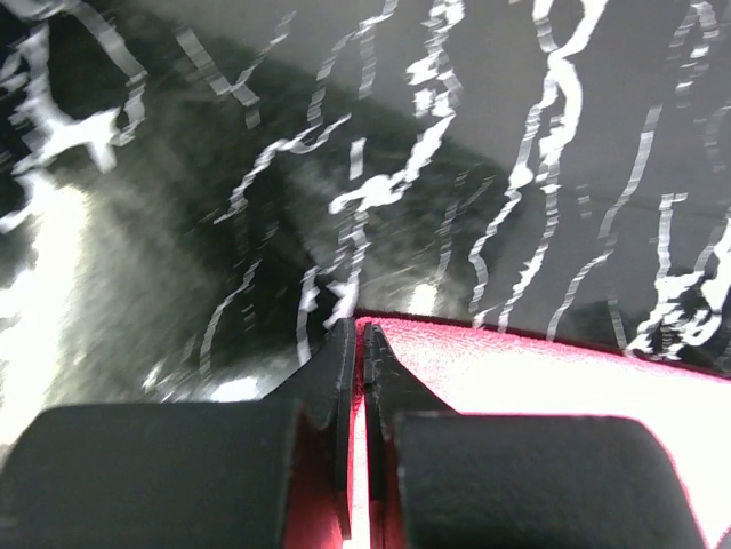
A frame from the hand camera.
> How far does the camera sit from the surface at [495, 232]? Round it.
~17 centimetres.
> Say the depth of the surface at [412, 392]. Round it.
~9 centimetres.
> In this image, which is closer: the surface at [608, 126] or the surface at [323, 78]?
The surface at [323, 78].
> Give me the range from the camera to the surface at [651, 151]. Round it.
~18 centimetres.
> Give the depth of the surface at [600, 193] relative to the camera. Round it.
~18 centimetres.
